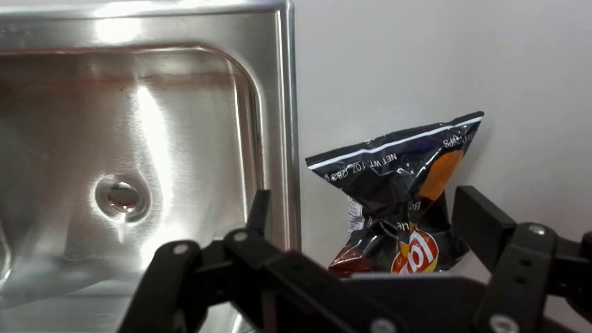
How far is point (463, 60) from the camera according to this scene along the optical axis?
1.042 feet

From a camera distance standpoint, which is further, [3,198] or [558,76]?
[3,198]

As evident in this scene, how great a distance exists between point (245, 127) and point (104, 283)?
29.2 centimetres

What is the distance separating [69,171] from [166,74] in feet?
0.619

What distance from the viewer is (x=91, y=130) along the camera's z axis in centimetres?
41.9

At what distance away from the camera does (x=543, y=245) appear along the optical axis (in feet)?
0.348

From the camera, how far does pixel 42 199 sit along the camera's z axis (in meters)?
0.452

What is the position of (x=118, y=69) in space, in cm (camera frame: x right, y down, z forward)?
(-20.7, -11.4, 39.2)

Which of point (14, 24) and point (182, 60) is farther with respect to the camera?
point (182, 60)

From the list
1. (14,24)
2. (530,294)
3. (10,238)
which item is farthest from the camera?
(10,238)

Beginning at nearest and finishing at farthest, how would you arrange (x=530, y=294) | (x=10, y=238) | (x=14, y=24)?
(x=530, y=294)
(x=14, y=24)
(x=10, y=238)

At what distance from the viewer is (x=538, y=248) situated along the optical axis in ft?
0.343

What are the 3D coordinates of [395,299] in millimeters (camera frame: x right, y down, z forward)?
(25, 34, 87)

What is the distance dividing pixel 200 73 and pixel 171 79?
3.6cm

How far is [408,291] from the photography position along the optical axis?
91 mm

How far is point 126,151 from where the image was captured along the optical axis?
1.399 feet

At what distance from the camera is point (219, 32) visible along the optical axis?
28.3 centimetres

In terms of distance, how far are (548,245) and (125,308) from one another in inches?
18.44

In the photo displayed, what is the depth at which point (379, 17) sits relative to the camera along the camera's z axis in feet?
1.009

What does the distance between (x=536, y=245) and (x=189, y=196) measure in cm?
39.8

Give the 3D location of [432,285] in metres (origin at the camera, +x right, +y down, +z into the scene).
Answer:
(0.037, 0.032, 0.094)

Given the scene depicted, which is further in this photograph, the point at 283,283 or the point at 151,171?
the point at 151,171

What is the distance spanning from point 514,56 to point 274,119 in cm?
23.2
